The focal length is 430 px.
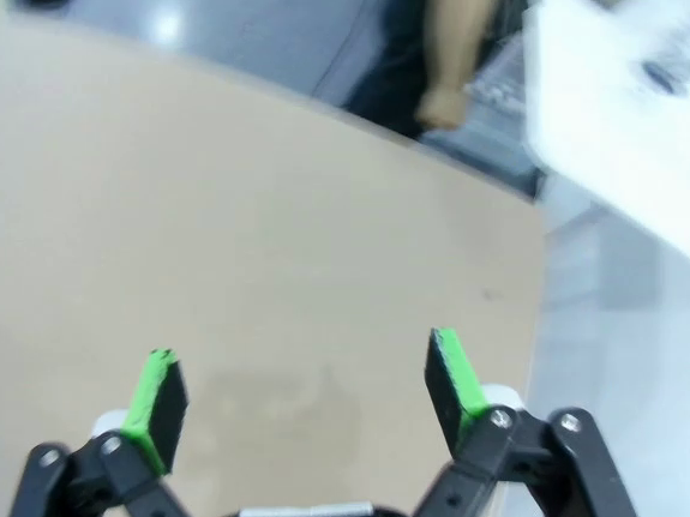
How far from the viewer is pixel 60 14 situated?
149.8 centimetres

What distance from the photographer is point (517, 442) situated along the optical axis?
8.9 cm

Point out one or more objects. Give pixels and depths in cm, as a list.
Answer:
- blurred whitish shopping bag (619, 91): 68.2 cm

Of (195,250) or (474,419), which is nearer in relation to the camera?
(474,419)

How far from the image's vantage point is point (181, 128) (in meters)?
0.445

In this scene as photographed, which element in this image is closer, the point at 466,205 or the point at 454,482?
the point at 454,482

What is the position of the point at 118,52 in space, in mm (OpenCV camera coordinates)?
(-289, -265, 458)

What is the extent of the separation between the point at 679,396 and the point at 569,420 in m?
0.964

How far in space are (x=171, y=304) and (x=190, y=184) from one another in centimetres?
12.8

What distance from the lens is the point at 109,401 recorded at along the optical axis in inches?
13.38

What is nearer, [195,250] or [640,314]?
[195,250]

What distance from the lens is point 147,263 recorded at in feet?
1.281

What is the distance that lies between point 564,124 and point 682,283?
0.614 metres

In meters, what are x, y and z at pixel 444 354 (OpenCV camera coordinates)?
(0.029, 0.028, 0.123)

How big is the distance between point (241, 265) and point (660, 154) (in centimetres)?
78.1

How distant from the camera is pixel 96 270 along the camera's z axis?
1.227 feet

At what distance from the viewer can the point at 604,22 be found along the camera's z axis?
74.3 centimetres

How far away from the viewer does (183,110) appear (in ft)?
1.484
